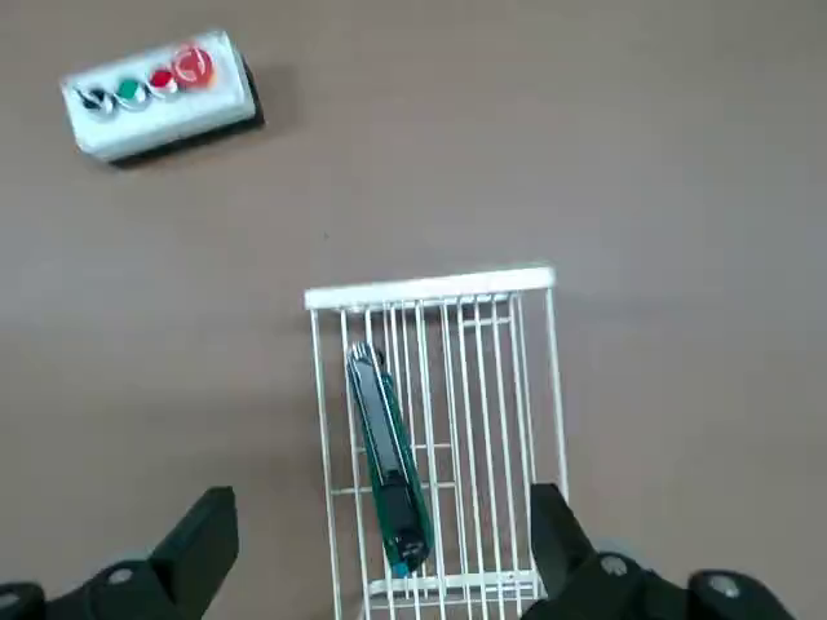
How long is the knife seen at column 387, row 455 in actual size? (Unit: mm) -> 204 millimeters.
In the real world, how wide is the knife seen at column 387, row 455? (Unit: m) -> 0.039 meters.
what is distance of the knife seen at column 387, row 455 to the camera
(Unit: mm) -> 422 millimeters.
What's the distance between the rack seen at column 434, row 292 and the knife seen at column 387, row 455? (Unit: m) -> 0.158 meters.
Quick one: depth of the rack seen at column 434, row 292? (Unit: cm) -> 34.8 centimeters.
